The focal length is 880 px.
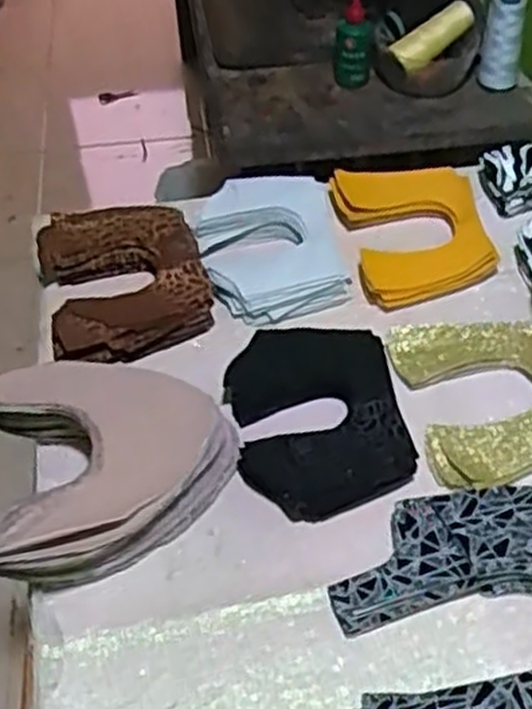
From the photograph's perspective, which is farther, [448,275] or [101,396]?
[448,275]

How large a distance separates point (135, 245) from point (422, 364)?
286mm

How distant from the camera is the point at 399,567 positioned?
0.604m

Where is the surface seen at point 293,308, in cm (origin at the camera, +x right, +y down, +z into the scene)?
(2.5, -4.2, 78.3)

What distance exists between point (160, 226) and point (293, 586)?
14.33 inches

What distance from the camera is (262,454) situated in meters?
0.667

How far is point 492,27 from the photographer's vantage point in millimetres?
989

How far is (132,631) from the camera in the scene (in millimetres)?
605

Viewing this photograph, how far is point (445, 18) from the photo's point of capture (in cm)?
101.1

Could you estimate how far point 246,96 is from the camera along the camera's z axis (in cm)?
105.6

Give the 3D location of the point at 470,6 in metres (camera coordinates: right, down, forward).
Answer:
(0.247, -0.420, 1.022)

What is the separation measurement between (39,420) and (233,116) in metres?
0.510

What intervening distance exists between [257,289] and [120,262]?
13.7 centimetres

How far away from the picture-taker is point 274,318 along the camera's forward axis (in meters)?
0.783

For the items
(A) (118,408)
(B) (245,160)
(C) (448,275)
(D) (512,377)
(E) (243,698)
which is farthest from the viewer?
(B) (245,160)

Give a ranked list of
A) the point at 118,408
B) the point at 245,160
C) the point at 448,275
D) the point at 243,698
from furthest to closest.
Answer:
the point at 245,160 → the point at 448,275 → the point at 118,408 → the point at 243,698

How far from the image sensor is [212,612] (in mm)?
611

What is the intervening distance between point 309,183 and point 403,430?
0.296 m

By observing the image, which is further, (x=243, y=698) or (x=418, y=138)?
(x=418, y=138)

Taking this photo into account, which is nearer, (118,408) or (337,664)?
(337,664)

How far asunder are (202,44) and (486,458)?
742mm

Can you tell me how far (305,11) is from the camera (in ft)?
3.753

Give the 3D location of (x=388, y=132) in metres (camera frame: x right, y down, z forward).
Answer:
(0.144, -0.260, 1.008)
